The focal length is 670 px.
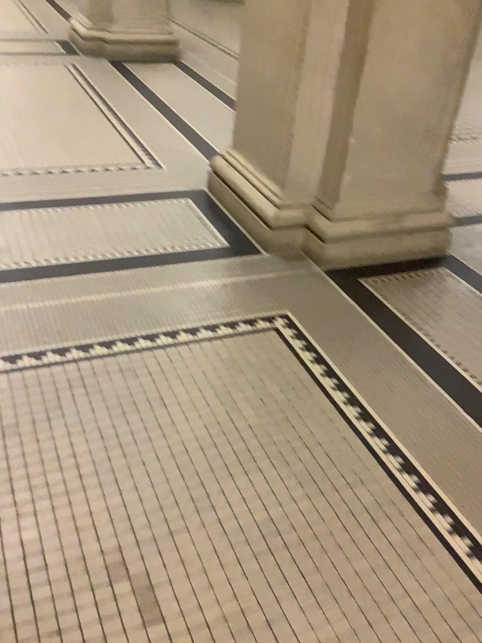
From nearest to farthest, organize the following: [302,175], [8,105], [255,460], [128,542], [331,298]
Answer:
[128,542] → [255,460] → [331,298] → [302,175] → [8,105]

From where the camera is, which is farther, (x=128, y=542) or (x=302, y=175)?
(x=302, y=175)

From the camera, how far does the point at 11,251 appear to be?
9.66ft

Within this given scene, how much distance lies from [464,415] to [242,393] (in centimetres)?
74

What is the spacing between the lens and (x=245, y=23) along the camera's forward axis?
321cm

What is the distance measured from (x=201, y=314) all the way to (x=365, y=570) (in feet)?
4.04

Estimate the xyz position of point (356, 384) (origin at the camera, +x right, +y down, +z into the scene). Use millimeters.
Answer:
(403, 219, 2355)

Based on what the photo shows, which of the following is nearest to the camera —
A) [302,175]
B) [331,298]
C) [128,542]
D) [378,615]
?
[378,615]

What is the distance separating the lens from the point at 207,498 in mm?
1844

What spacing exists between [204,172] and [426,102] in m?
1.43

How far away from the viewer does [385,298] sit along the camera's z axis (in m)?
2.90

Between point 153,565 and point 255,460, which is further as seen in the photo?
point 255,460

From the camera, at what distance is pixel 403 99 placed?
2.86 m

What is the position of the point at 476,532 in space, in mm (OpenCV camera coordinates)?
(633, 568, 1816)

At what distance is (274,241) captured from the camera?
317 centimetres

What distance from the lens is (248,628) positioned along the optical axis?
5.02 feet

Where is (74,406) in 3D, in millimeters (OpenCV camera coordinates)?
(-521, 266, 2113)

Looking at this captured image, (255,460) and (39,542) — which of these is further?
(255,460)

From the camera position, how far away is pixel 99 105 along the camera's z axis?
193 inches

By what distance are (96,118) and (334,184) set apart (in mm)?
2288

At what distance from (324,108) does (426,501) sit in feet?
5.76

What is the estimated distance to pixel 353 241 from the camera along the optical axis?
306 cm

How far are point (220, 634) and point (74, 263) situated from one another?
1.81 meters
